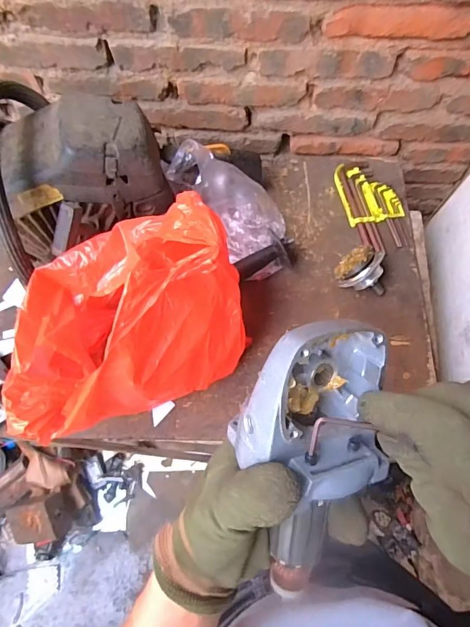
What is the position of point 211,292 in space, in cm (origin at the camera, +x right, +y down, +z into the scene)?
(-2.6, -2.3, 45.6)

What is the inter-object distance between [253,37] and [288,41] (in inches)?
2.25

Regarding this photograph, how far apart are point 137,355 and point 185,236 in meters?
0.129

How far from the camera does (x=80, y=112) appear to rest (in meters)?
0.508

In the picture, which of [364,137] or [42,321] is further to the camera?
[364,137]

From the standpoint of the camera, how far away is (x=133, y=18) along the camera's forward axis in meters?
0.642

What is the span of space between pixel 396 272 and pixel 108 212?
429mm

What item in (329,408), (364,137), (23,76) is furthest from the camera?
(364,137)

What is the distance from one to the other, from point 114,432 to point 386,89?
2.407ft

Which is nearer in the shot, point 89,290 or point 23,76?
point 89,290

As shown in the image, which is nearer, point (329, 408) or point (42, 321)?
point (329, 408)

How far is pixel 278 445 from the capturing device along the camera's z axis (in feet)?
0.728

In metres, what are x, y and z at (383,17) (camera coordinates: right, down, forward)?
(0.224, -0.445, 0.620)

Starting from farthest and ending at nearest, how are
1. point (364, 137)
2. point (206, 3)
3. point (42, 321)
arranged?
point (364, 137) > point (206, 3) > point (42, 321)

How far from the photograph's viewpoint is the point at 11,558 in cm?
131.3

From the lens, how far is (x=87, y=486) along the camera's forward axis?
4.210 feet

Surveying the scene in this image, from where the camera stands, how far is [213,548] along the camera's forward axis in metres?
0.248

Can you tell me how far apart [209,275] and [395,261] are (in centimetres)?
32.5

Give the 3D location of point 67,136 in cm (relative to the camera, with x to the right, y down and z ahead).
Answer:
(-20.1, -21.3, 49.6)

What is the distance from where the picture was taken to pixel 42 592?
1270mm

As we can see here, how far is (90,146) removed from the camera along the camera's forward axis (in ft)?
1.643

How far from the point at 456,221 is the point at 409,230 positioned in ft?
0.409

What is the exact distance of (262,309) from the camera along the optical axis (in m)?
0.618
